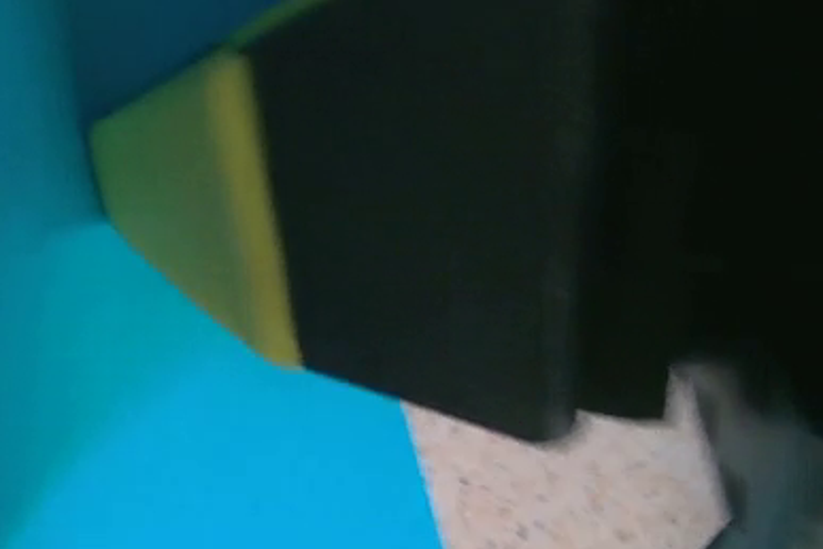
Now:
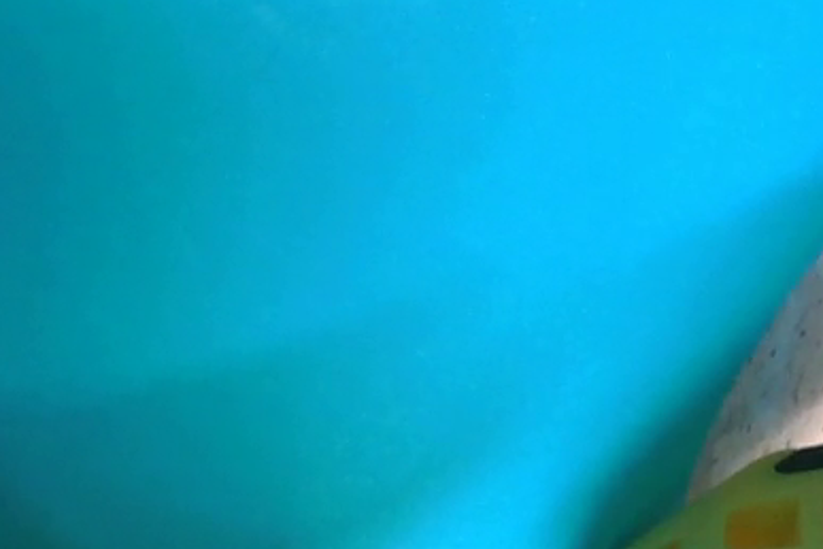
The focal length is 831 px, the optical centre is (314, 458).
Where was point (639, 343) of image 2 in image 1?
hidden
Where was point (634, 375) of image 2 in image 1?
hidden
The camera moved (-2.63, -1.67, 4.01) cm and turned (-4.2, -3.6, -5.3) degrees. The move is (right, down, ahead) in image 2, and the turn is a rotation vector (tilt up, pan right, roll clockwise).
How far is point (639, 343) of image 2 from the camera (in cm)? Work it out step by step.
In image 1: hidden, so can't triangulate
Depth by eye: about 11.2 cm
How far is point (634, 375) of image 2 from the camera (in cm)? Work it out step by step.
In image 1: hidden, so can't triangulate
Depth by eye: about 11.4 cm
